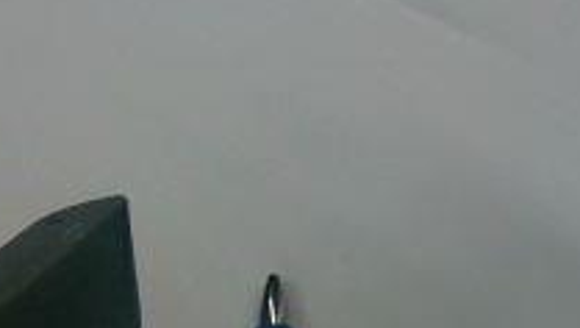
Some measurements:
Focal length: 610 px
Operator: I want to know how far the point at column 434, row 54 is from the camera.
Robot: roughly 22.6 centimeters
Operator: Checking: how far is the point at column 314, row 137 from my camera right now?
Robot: roughly 21.4 centimeters
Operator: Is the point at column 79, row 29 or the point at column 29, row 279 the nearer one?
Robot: the point at column 29, row 279
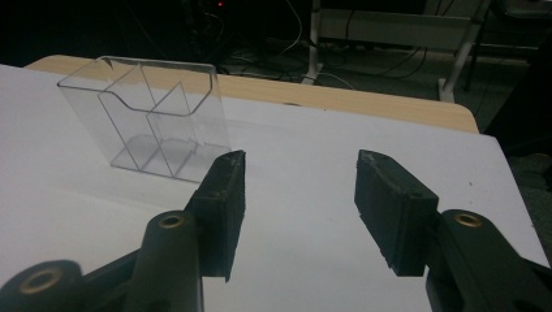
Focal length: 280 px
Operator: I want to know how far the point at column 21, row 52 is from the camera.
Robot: roughly 109.6 centimeters
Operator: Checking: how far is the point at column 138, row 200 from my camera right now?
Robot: roughly 27.7 centimeters
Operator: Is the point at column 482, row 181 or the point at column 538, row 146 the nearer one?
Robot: the point at column 482, row 181
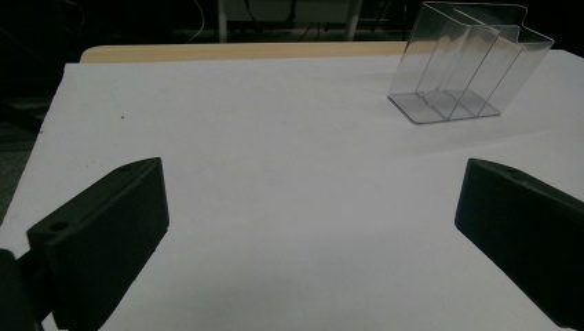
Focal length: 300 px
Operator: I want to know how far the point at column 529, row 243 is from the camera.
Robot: roughly 7.1 centimeters
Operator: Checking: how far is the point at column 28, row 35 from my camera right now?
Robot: roughly 105.4 centimeters
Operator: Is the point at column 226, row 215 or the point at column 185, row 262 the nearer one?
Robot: the point at column 185, row 262
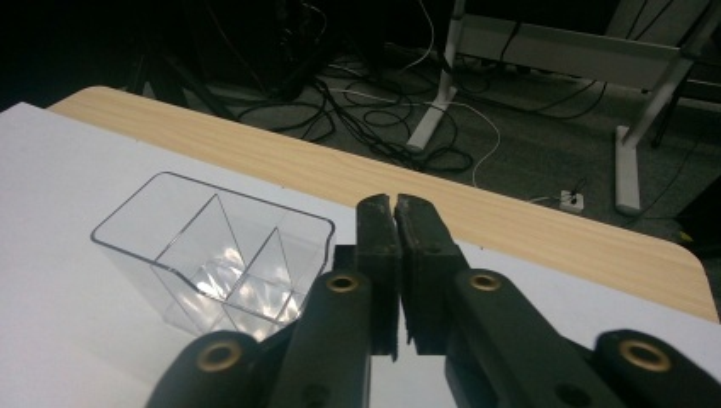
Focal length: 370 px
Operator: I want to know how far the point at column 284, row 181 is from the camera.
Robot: roughly 41.5 centimeters
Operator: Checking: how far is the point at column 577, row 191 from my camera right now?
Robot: roughly 129.5 centimeters
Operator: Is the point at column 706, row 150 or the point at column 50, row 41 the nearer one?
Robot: the point at column 50, row 41
